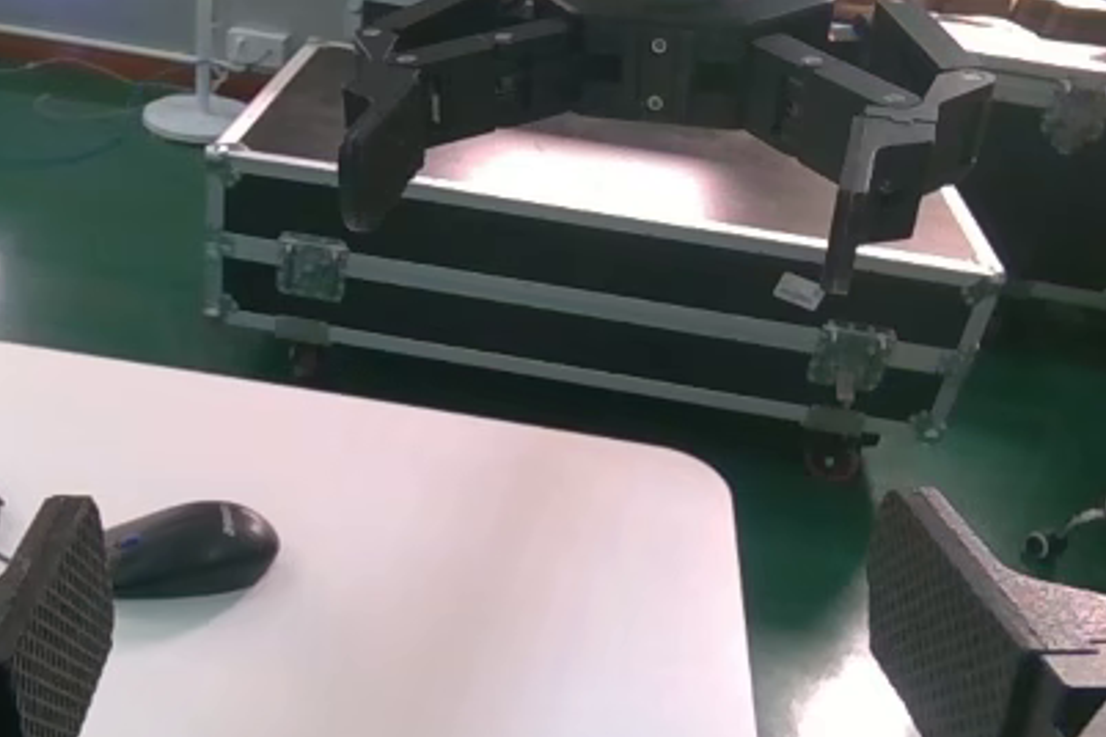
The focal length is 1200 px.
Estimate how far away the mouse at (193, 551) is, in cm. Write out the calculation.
Real size ≈ 5.1 cm
Edges: (189, 505), (198, 595)
Apparent size = √((198 - 189)² + (595 - 505)²) = 90 px
Distance from the camera = focal length · real size / apparent size = 1200 · 5.1 / 90 = 68.0 cm
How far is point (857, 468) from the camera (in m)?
2.128
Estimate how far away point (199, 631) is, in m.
0.639
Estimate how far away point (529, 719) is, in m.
0.604
